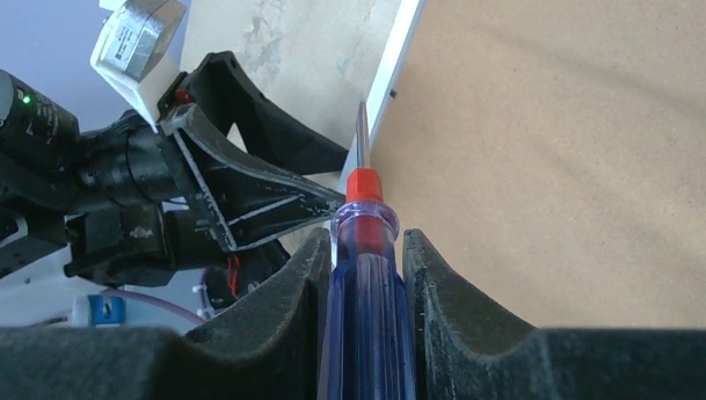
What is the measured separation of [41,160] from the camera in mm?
291

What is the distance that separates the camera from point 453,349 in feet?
0.215

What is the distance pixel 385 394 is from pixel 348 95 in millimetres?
315

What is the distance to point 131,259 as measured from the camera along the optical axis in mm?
447

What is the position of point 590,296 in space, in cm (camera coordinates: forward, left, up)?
(23.8, -11.4, -4.6)

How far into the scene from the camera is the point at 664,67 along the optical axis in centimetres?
20.7

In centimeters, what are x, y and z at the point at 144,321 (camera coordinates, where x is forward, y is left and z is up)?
(79.4, 32.1, -18.7)

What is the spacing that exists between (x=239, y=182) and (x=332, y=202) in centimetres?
6.0

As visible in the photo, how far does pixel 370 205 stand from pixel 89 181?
0.237 m

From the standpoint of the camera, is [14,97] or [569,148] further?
[14,97]

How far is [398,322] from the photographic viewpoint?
0.116m

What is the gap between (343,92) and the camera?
39.7 centimetres

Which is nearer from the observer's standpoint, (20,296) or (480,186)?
(480,186)

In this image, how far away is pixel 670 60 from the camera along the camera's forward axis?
0.672ft

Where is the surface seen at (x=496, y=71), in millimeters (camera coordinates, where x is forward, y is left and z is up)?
(275, -80, 72)

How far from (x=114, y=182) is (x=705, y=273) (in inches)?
12.51

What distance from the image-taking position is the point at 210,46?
595mm

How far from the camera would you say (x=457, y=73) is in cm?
29.7

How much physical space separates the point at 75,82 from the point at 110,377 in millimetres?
721

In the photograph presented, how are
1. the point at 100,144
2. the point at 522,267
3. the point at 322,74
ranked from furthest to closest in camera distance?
the point at 322,74
the point at 100,144
the point at 522,267

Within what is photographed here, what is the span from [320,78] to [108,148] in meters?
0.178

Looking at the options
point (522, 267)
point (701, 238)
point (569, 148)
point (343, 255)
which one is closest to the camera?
point (343, 255)

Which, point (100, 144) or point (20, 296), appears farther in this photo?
point (20, 296)
